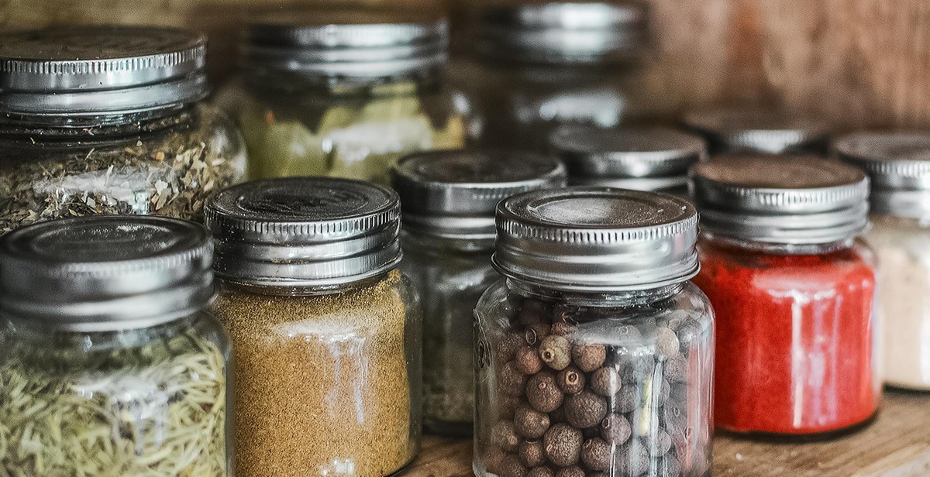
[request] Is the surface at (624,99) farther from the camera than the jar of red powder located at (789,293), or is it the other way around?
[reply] the surface at (624,99)
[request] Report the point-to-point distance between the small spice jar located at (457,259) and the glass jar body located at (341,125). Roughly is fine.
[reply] around 6 centimeters
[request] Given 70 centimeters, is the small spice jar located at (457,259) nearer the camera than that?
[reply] yes
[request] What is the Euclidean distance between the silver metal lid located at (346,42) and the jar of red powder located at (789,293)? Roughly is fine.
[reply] around 16 centimeters
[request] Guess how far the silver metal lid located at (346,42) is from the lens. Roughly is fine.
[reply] around 54 centimeters
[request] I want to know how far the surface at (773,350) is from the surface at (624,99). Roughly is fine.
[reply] around 16 centimeters
